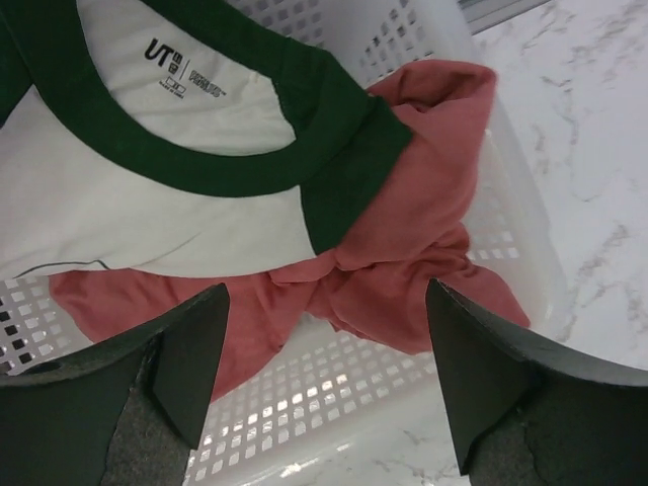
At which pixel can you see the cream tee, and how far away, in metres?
(152, 192), 0.221 metres

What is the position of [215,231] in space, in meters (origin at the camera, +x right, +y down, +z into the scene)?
(-0.068, -0.008, 0.236)

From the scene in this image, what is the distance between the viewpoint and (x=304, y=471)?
321mm

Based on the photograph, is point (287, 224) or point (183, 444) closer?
point (183, 444)

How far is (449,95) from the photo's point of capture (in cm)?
20.1

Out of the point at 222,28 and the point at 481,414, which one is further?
the point at 222,28

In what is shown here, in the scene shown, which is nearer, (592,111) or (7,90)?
(7,90)

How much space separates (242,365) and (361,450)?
0.125 m

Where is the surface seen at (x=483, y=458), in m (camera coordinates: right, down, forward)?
(0.037, 0.051, 0.095)

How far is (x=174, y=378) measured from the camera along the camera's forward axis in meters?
0.100

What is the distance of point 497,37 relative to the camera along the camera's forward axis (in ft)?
1.026

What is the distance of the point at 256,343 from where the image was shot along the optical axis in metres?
0.292

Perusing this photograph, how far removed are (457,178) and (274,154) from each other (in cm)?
9.8

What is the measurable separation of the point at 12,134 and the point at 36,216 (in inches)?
1.70

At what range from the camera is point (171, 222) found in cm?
23.1

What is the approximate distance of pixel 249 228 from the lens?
0.234 m

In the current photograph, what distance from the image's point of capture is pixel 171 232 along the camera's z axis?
0.768ft

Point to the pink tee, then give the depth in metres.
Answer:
(425, 233), 0.216 metres

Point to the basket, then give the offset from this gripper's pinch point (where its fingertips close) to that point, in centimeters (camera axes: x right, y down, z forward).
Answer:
[304,405], offset (-1.4, 8.0, 9.4)

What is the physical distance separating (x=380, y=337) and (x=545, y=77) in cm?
24.9
